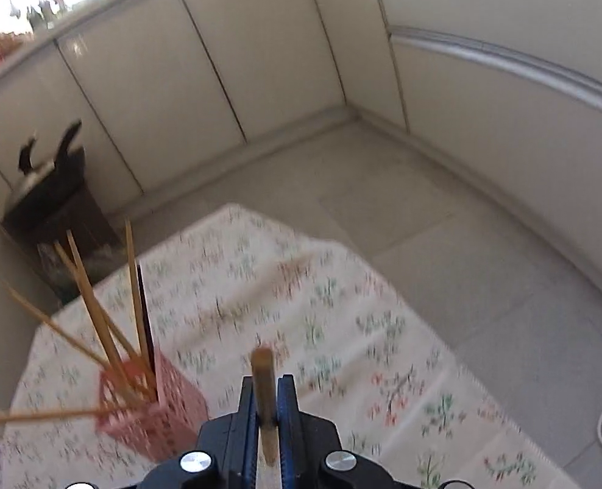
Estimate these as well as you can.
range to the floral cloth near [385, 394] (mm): 323
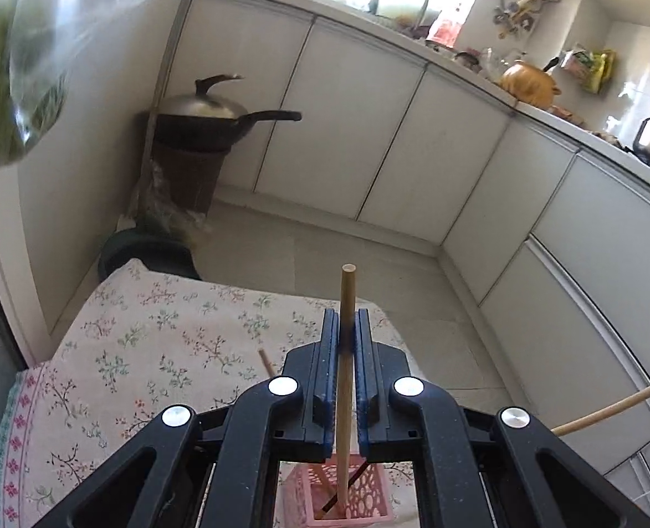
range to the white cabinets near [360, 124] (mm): 1066
